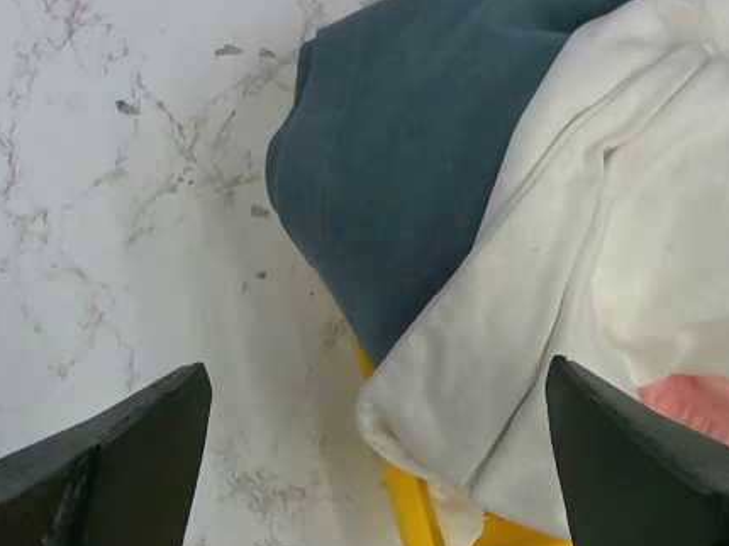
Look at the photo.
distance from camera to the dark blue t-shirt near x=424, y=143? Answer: It's about 0.241 metres away.
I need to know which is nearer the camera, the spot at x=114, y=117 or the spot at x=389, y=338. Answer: The spot at x=389, y=338, by the look of it.
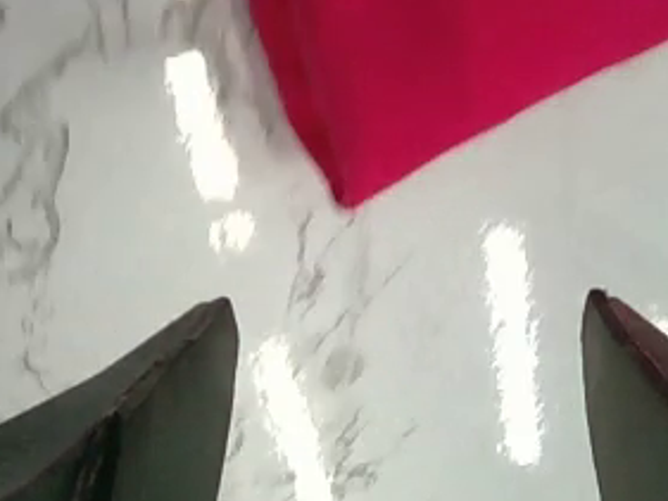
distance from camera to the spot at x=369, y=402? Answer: It's about 0.261 metres away.
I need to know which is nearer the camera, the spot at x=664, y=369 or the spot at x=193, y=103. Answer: The spot at x=664, y=369, by the look of it.
